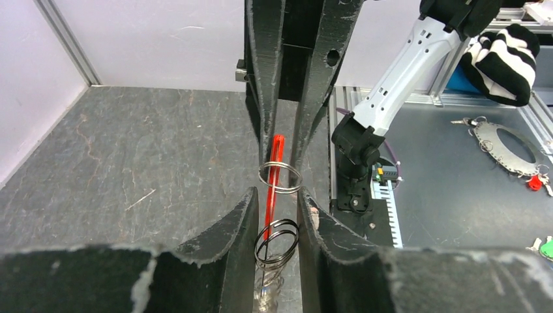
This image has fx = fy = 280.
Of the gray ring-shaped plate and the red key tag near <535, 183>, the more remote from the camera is the gray ring-shaped plate.
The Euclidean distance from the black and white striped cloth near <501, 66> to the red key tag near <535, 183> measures 29.6 centimeters.
